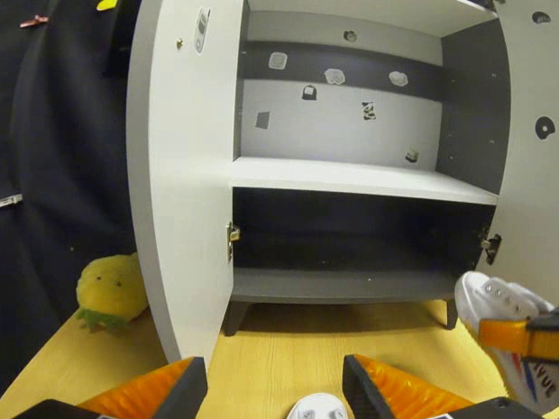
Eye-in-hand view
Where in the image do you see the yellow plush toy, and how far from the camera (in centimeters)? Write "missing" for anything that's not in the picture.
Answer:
(111, 291), 44.7 centimetres
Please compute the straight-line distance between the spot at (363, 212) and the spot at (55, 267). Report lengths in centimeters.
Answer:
93.7 centimetres
